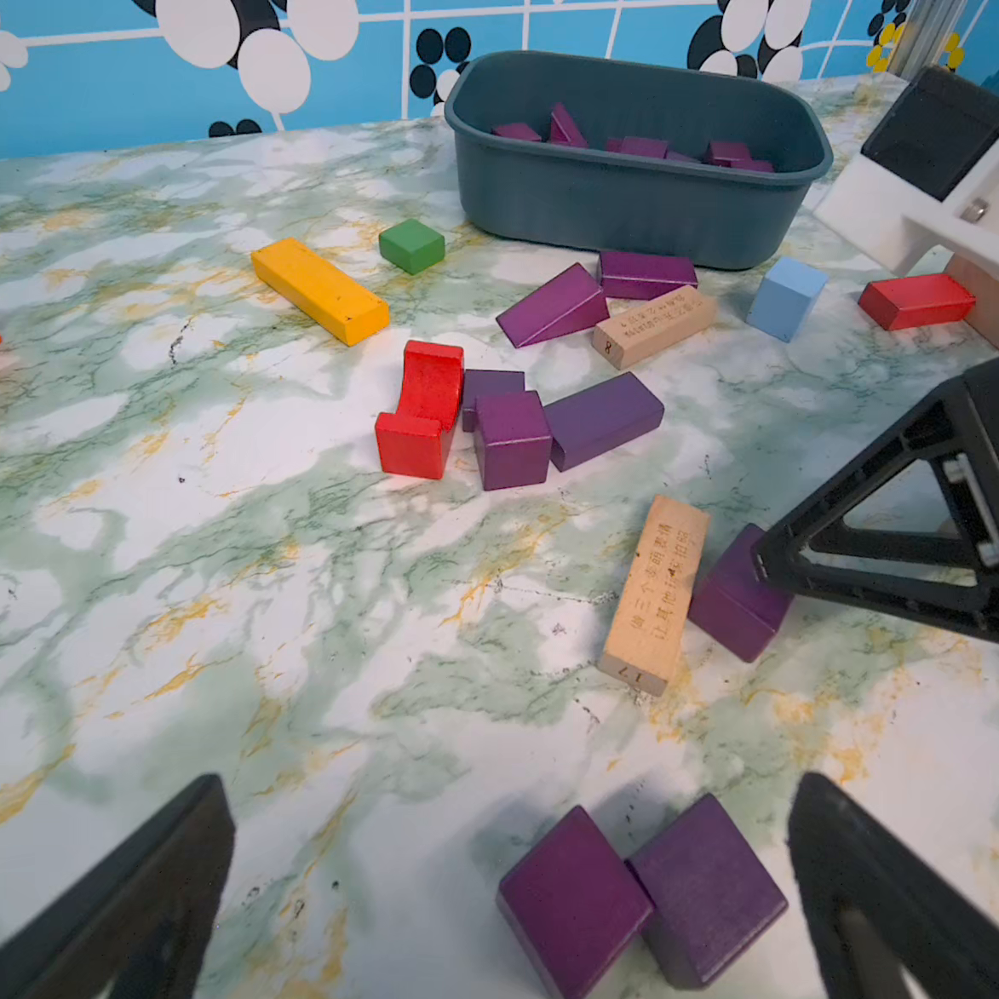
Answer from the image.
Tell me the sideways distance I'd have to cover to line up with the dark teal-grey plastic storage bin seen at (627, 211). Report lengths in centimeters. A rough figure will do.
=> right 8 cm
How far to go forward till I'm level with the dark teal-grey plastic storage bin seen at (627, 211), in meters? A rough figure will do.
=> 0.33 m
